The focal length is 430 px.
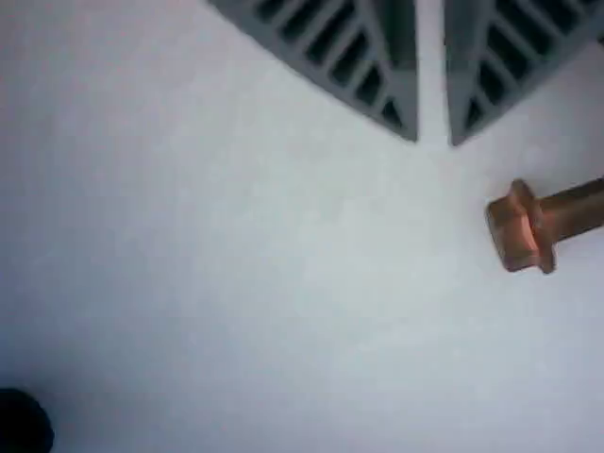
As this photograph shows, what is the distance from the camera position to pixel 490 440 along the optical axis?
162 mm

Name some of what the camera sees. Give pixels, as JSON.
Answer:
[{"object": "copper bolt", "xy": [543, 227]}]
